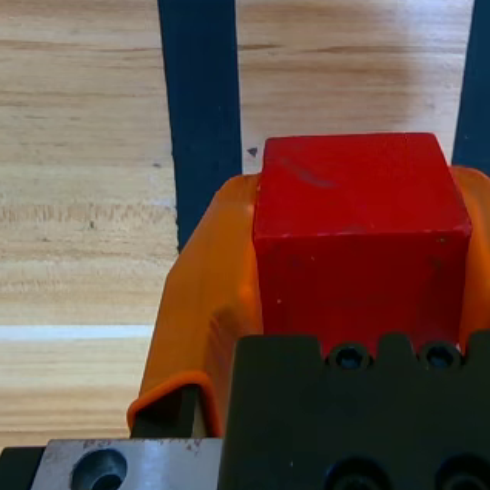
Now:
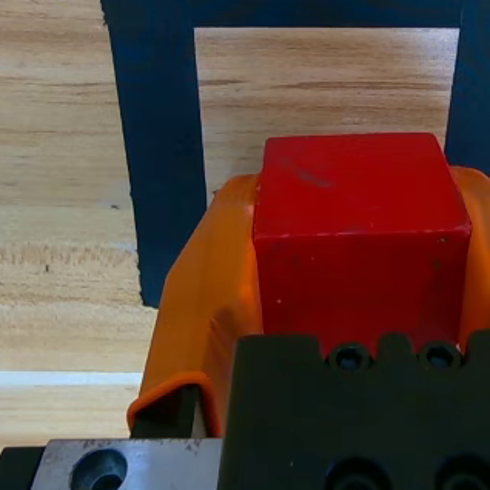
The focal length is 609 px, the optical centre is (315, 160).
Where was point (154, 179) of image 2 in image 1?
[194, 138]
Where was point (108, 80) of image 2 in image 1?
[155, 46]
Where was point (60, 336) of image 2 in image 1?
[101, 290]
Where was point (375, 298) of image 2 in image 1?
moved
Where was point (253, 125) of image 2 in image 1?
[287, 87]
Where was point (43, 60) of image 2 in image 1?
[96, 27]
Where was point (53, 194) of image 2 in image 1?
[99, 154]
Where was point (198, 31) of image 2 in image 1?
out of view
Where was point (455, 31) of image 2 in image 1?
out of view
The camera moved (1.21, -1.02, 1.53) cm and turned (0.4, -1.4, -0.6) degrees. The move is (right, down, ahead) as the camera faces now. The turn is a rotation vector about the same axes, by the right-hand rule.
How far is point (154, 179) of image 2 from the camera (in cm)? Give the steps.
In image 1: (194, 138)
Lens distortion: small
With the camera's turn undone = (194, 138) rotated by (-0.4, 1.4, 0.6) degrees = (210, 141)
Parallax in x = 210 - 154 = 56 px
Pixels from centre = 210 - 315 = -105 px
Depth = (focal length * move right - pixels from centre * move ahead) / parallax = (609 * 1.21 - (-105) * 1.53) / 56 = (736.89 - (-160.65)) / 56 = 897.54 / 56 = 16.0 cm
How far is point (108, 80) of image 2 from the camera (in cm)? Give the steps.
In image 1: (155, 46)
Lens distortion: small
With the camera's turn undone = (155, 46) rotated by (-0.4, 1.4, 0.6) degrees = (172, 49)
Parallax in x = 172 - 108 = 64 px
Pixels from centre = 172 - 315 = -143 px
Depth = (focal length * move right - pixels from centre * move ahead) / parallax = (609 * 1.21 - (-143) * 1.53) / 64 = (736.89 - (-218.79)) / 64 = 955.68 / 64 = 14.9 cm
